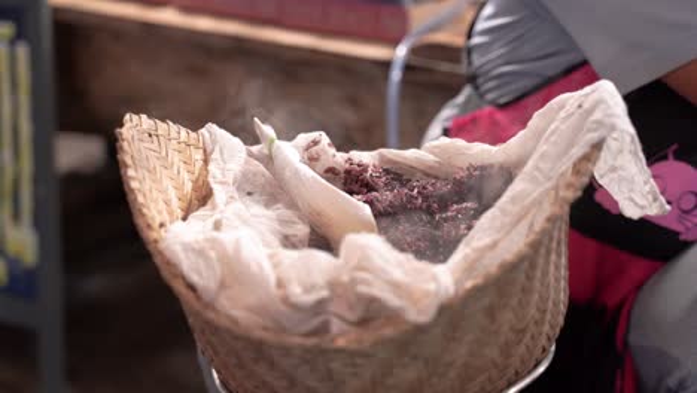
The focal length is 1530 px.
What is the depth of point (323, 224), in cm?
121.0
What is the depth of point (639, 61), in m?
1.459
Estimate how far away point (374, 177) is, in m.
1.255
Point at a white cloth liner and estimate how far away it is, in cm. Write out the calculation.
Location: (367, 268)
Endpoints: (188, 273), (639, 152)
Size in pixels = √((639 - 188)² + (273 - 152)²) = 467 px
Physical size ≈ 35.0 cm
Distance from the camera = focal length × physical size / size in pixels = 1530 × 35.0 / 467 = 114.7 cm
